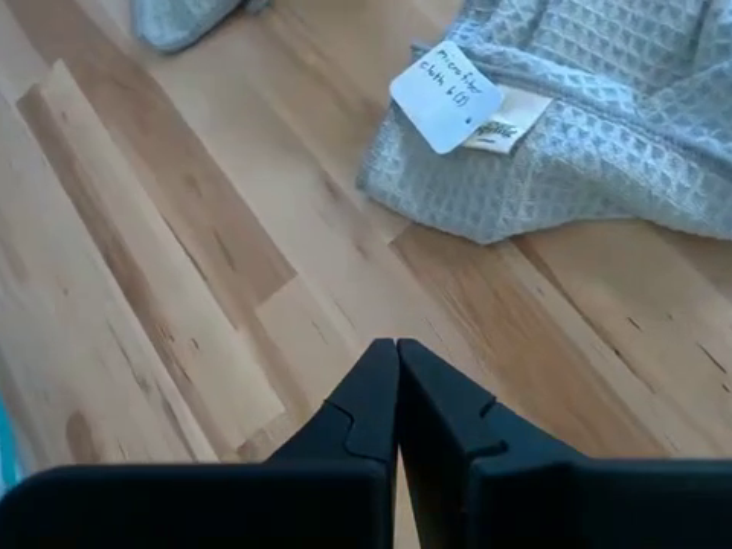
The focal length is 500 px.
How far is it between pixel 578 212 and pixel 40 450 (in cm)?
30.8

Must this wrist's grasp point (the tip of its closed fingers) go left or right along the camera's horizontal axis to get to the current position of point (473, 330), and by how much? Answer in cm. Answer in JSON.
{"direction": "right", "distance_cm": 4.0}

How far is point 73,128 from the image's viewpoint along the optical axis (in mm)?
310

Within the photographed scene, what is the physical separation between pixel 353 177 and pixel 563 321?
4.75 inches

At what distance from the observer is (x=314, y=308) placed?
245 millimetres

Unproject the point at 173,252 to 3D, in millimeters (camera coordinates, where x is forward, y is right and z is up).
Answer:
(273, -108, 12)

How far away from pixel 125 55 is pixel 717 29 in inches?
12.37

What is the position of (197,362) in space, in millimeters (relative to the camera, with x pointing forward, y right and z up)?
(257, -88, -46)

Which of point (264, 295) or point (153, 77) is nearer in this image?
point (264, 295)

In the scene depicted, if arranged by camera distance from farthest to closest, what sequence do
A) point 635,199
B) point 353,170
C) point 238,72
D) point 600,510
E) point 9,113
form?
1. point 9,113
2. point 238,72
3. point 353,170
4. point 635,199
5. point 600,510

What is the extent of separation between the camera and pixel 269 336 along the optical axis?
0.249m

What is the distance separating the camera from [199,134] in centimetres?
28.2

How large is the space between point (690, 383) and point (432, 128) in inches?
5.82

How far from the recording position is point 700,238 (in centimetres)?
20.5

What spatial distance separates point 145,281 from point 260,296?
0.073 meters

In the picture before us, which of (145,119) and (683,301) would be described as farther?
(145,119)

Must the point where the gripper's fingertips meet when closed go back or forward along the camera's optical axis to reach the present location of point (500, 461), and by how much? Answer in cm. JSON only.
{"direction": "back", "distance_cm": 5.1}

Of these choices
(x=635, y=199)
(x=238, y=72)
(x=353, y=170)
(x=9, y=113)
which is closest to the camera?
(x=635, y=199)

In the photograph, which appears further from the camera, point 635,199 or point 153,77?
point 153,77

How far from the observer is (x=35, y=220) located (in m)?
0.305

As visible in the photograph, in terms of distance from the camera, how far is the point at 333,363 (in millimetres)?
238

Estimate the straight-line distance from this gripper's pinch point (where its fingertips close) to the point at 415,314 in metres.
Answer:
0.123

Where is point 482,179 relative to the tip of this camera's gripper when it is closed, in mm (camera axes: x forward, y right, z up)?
(97, 40, 58)

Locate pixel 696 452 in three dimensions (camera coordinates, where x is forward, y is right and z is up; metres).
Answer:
(0.193, 0.128, -0.069)

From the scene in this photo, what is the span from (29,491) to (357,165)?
0.230 m

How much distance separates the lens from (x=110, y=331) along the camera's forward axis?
0.902ft

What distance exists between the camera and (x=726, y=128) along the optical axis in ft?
0.605
